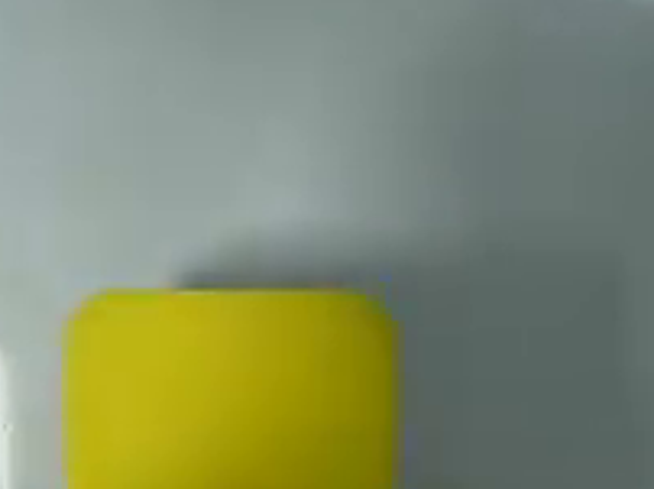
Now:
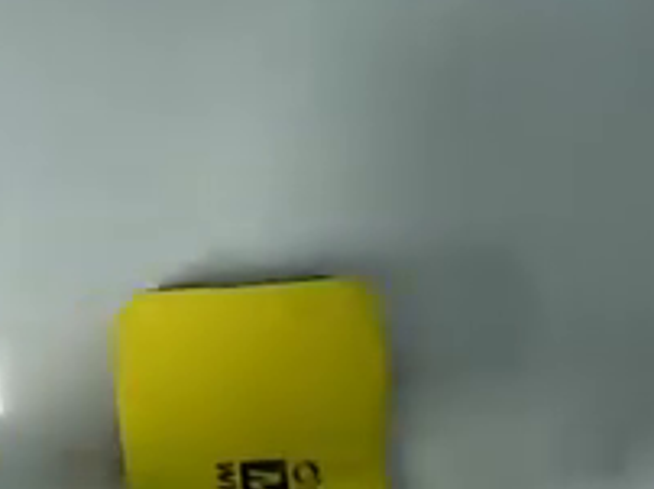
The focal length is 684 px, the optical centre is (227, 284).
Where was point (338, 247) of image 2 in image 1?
[335, 280]
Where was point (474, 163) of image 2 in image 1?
[481, 204]
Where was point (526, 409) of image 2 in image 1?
[516, 457]
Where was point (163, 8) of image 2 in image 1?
[180, 30]
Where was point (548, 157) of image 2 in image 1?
[559, 202]
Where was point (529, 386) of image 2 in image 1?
[521, 435]
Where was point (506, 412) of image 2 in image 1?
[496, 459]
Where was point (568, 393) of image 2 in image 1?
[561, 444]
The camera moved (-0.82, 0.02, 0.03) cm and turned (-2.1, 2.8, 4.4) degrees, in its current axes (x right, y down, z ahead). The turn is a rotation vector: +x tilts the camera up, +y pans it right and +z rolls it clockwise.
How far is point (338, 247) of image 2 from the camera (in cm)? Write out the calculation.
Same point in image 1: (335, 280)
Lens distortion: small
Without the rotation = (335, 280) rotated by (2.1, -2.8, -4.4) degrees = (300, 248)
Disparity in x = 300 − 338 = -38 px
Pixels from centre = 300 − 227 = 73 px
Depth = (focal length × move right − pixels from centre × move ahead) ÷ disparity = (684 × (-0.82) − 73 × 0.03) ÷ (-38) = (-560.88 − 2.19) ÷ (-38) = -563.07 ÷ (-38) = 14.8 cm
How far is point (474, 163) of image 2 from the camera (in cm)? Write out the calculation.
Same point in image 1: (481, 204)
Lens distortion: too large to triangulate
Estimated depth ≈ 14.9 cm
